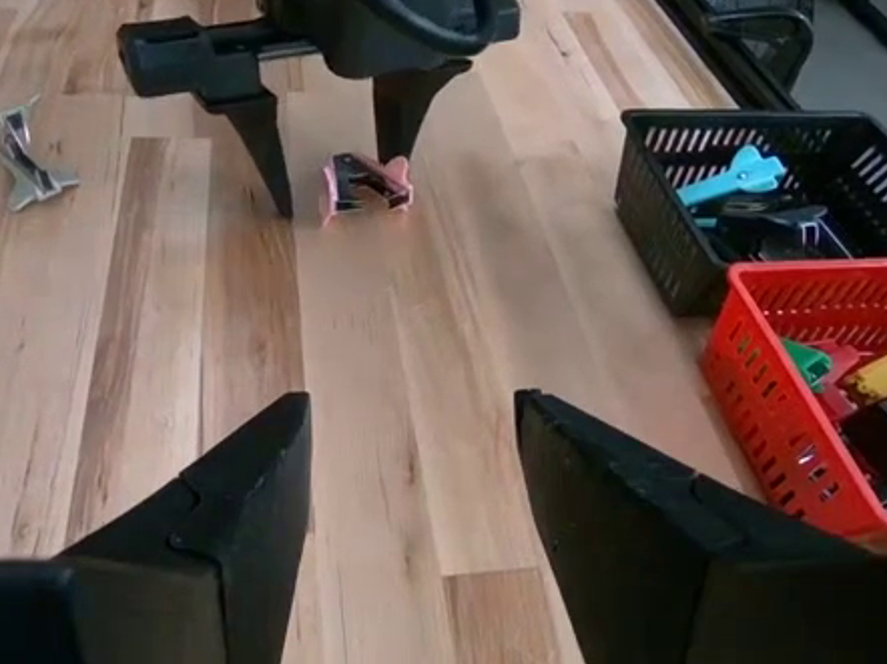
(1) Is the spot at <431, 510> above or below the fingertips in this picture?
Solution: below
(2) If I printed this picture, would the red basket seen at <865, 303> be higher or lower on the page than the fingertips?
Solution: higher
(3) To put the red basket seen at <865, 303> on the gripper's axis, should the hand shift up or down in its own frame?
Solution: down
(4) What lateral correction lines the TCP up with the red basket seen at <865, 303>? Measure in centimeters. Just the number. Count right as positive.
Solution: 21.7
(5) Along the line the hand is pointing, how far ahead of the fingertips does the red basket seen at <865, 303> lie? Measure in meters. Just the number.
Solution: 0.179
